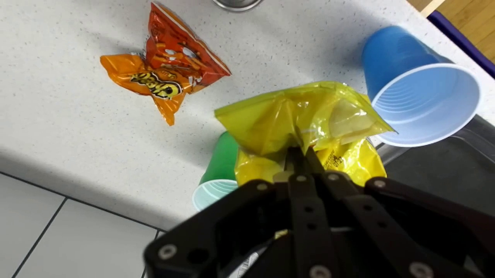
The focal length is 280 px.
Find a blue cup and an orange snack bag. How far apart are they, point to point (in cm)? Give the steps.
Blue cup: pixel (423, 90), depth ≈ 29.4 cm
Orange snack bag: pixel (181, 66), depth ≈ 32.1 cm
Difference across the image ≈ 26.1 cm
Depth difference = 32.1 − 29.4 = 2.7 cm
Straight-line distance = √(difference across the image² + depth difference²) = √(26.1² + 2.7²) = 26.2 cm
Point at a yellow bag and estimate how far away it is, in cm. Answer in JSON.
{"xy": [317, 115], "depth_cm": 15.8}
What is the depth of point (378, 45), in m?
0.303
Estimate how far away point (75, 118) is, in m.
0.444
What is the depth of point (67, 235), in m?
0.546
